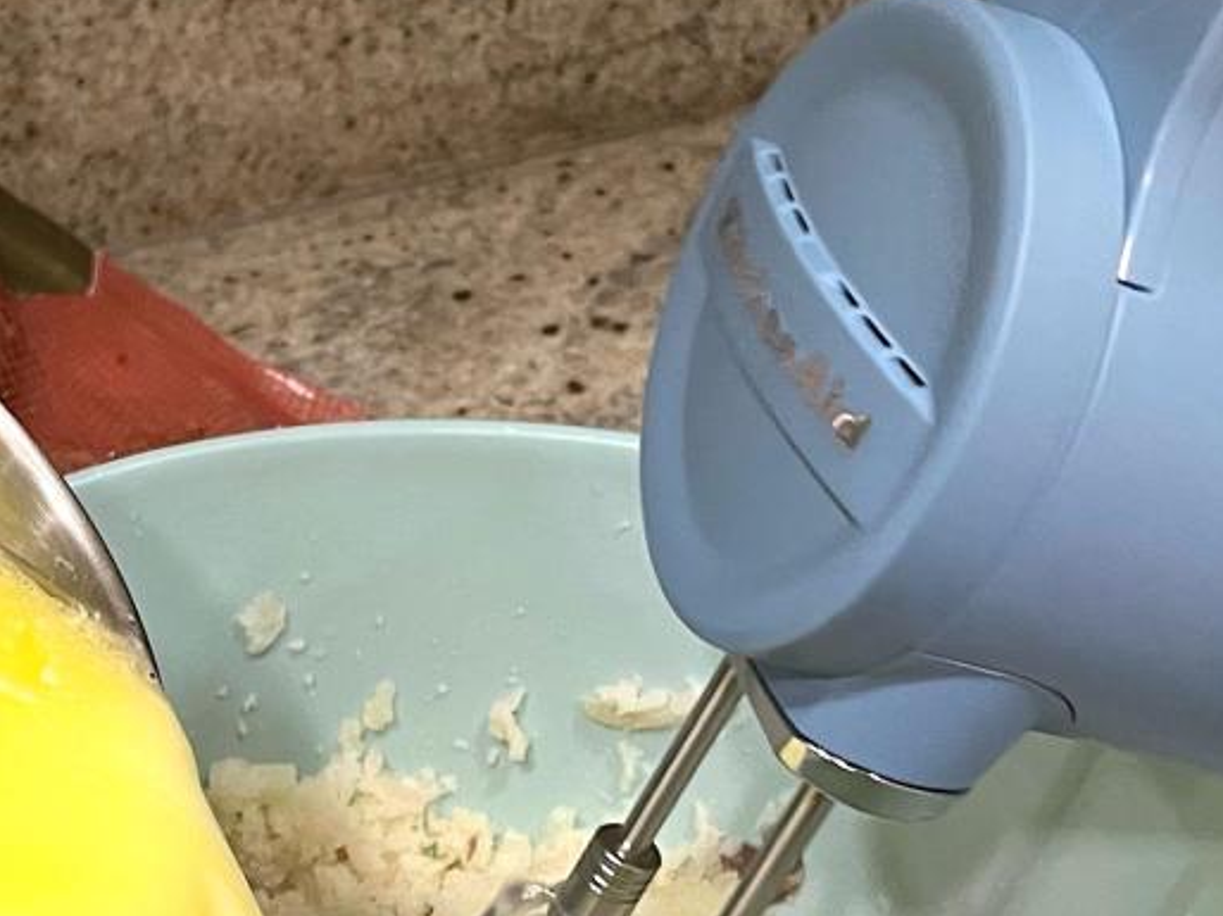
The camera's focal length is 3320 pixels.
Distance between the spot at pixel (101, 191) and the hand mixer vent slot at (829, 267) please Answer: Roughly 38.1 centimetres.
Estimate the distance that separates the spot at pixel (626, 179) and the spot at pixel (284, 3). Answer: Roughly 13.7 centimetres.
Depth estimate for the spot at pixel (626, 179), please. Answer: Roughly 95.2 centimetres.
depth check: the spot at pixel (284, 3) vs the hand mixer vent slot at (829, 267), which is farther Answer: The spot at pixel (284, 3).
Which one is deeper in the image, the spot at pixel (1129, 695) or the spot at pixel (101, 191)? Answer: The spot at pixel (101, 191).
